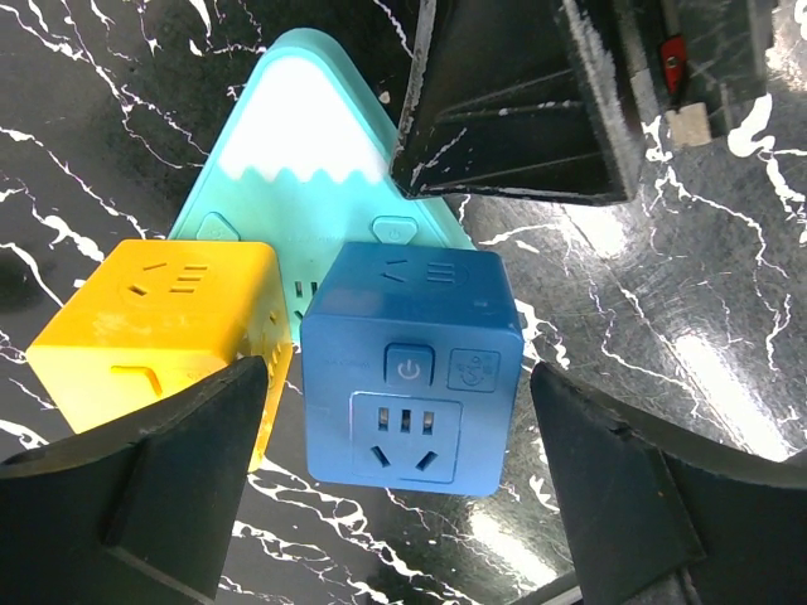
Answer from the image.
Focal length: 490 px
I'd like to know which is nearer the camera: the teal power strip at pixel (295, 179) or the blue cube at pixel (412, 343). the blue cube
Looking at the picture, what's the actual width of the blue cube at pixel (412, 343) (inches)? 2.3 inches
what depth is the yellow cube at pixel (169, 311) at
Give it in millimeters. 148 millimeters
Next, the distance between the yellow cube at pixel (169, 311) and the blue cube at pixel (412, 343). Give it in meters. 0.076 meters
